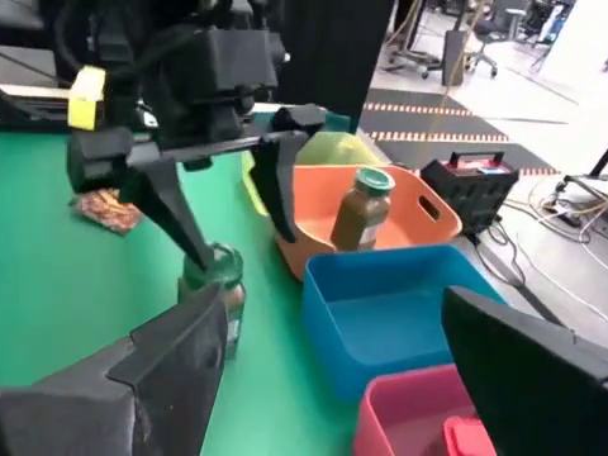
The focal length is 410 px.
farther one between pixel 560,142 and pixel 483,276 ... pixel 560,142
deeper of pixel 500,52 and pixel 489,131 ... pixel 500,52
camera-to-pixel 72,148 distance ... 0.22 metres
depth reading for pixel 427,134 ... 3.36 metres
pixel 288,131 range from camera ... 0.30 metres
